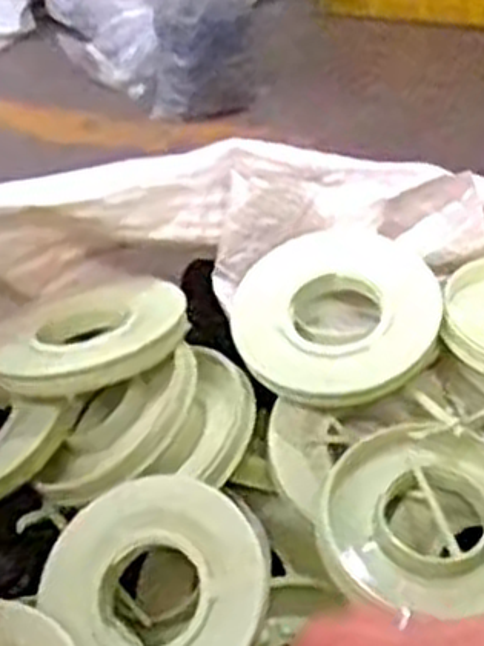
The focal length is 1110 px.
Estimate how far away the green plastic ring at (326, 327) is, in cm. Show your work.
Edges: (226, 309), (443, 309)
True size ≈ 14.0 cm
Size in the image = 443 − 226 = 217 px
Distance = focal length × true size / size in the image = 1110 × 14.0 / 217 = 71.6 cm
